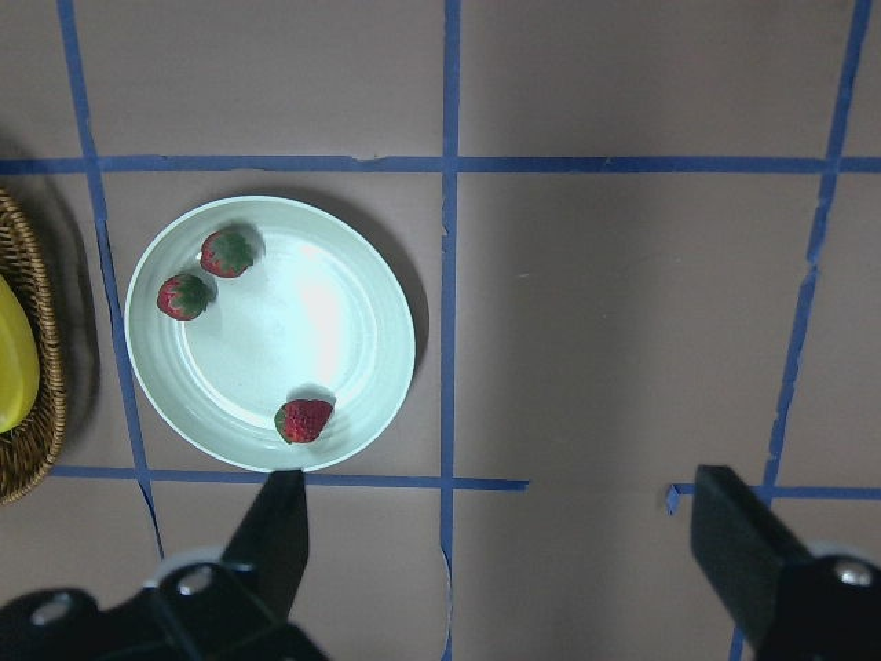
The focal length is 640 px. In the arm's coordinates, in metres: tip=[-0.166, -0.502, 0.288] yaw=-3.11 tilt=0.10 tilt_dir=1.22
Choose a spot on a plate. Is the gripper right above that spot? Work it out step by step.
Plate: at (313, 324)
Where the gripper would land: (492, 262)
Error right in the image: about -0.124 m
Error up in the image: about -0.042 m
Image right, in the arm's axes = (cos(yaw), sin(yaw)) = (cos(-3.11), sin(-3.11)) = (-1.000, -0.032)
Image up, in the arm's axes = (-sin(yaw), cos(yaw)) = (0.032, -1.000)
Move = error right * image right + error up * image up = -0.124 * (-1.000, -0.032) + (-0.042) * (0.032, -1.000) = (0.123, 0.046) m
Goal = tip + move = (-0.166, -0.502) + (0.123, 0.046) = (-0.043, -0.456) m
Distance to move = sqrt(0.123^2 + 0.046^2) = 0.131 m
Lined up (within 0.02 m)? 0.131 >= 0.02, so no
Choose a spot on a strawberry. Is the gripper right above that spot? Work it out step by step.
Strawberry: at (300, 419)
Where the gripper would land: (492, 262)
Error right in the image: about -0.132 m
Error up in the image: about -0.103 m
Image right, in the arm's axes = (cos(yaw), sin(yaw)) = (cos(-3.11), sin(-3.11)) = (-1.000, -0.032)
Image up, in the arm's axes = (-sin(yaw), cos(yaw)) = (0.032, -1.000)
Move = error right * image right + error up * image up = -0.132 * (-1.000, -0.032) + (-0.103) * (0.032, -1.000) = (0.129, 0.107) m
Goal = tip + move = (-0.166, -0.502) + (0.129, 0.107) = (-0.037, -0.395) m
Distance to move = sqrt(0.129^2 + 0.107^2) = 0.168 m
Lined up (within 0.02 m)? 0.168 >= 0.02, so no
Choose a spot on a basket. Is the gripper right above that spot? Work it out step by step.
Basket: at (32, 444)
Where the gripper would land: (492, 262)
Error right in the image: about -0.337 m
Error up in the image: about -0.128 m
Image right, in the arm's axes = (cos(yaw), sin(yaw)) = (cos(-3.11), sin(-3.11)) = (-1.000, -0.032)
Image up, in the arm's axes = (-sin(yaw), cos(yaw)) = (0.032, -1.000)
Move = error right * image right + error up * image up = -0.337 * (-1.000, -0.032) + (-0.128) * (0.032, -1.000) = (0.333, 0.139) m
Goal = tip + move = (-0.166, -0.502) + (0.333, 0.139) = (0.167, -0.363) m
Distance to move = sqrt(0.333^2 + 0.139^2) = 0.361 m
Lined up (within 0.02 m)? 0.361 >= 0.02, so no
